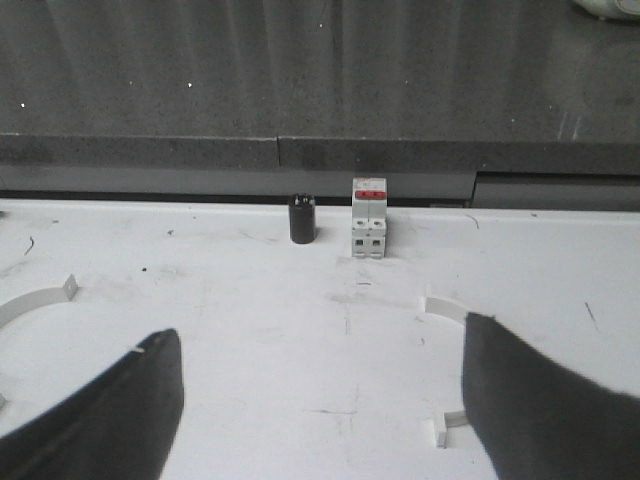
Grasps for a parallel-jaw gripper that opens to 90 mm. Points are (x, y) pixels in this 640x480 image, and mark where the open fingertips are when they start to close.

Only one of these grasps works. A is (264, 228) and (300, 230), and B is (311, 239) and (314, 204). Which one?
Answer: B

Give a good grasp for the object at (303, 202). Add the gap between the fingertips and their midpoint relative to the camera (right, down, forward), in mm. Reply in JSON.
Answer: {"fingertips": [[279, 223], [324, 220]], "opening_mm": 49, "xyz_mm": [-16, -7, 545]}

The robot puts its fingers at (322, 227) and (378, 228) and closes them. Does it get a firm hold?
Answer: No

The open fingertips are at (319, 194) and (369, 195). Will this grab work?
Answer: No

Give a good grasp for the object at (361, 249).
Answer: [[342, 213], [395, 213]]

